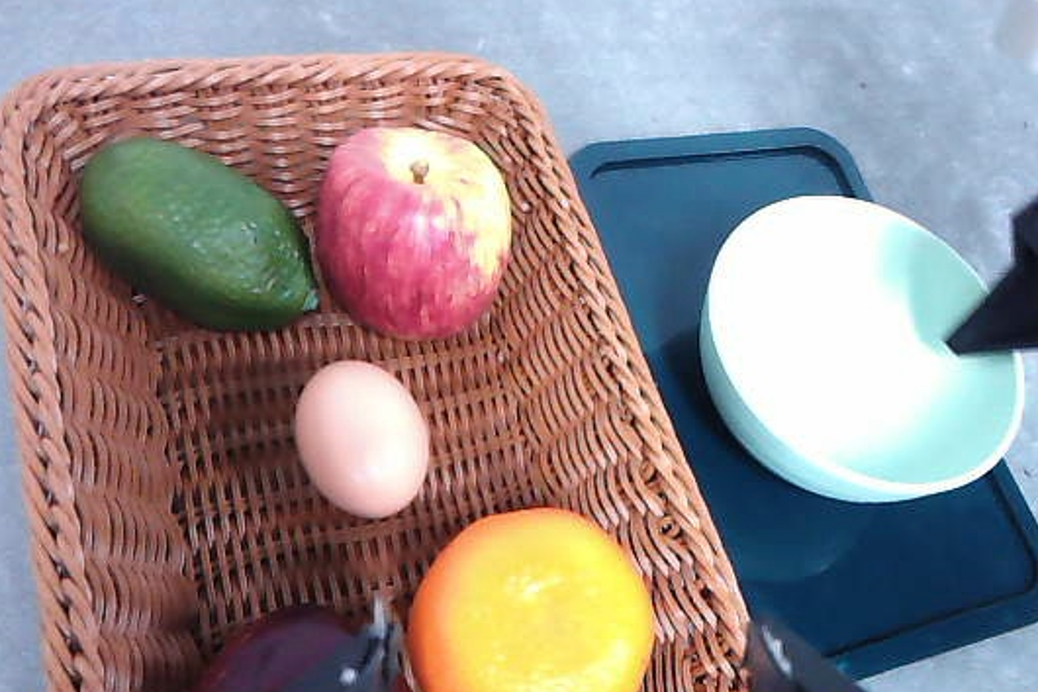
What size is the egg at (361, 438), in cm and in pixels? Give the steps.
True size: about 5.4 cm
Endpoints: (361, 361), (361, 516)
Size in the image = 516 - 361 = 155 px
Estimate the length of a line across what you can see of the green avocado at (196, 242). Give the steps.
True size: about 5.2 cm
Endpoints: (162, 302), (236, 172)
Size in the image = sqrt((236 - 162)^2 + (302 - 172)^2) = 150 px
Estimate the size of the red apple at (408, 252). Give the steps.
True size: about 7.5 cm
Endpoints: (397, 336), (426, 133)
Size in the image = sqrt((426 - 397)^2 + (336 - 133)^2) = 205 px
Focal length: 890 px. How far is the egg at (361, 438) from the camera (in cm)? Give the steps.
Depth = focal length * true size / size in the image = 890 * 5.4 / 155 = 31.0 cm
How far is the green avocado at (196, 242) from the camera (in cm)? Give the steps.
Depth = focal length * true size / size in the image = 890 * 5.2 / 150 = 30.9 cm
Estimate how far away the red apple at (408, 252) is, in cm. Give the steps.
Depth = focal length * true size / size in the image = 890 * 7.5 / 205 = 32.6 cm
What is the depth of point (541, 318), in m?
0.352
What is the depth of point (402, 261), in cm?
30.5
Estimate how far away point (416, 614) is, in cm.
27.7
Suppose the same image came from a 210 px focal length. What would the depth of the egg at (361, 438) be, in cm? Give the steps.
Depth = focal length * true size / size in the image = 210 * 5.4 / 155 = 7.3 cm
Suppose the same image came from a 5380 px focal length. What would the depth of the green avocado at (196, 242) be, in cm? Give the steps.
Depth = focal length * true size / size in the image = 5380 * 5.2 / 150 = 186.5 cm
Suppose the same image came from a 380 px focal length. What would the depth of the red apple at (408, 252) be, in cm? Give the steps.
Depth = focal length * true size / size in the image = 380 * 7.5 / 205 = 13.9 cm
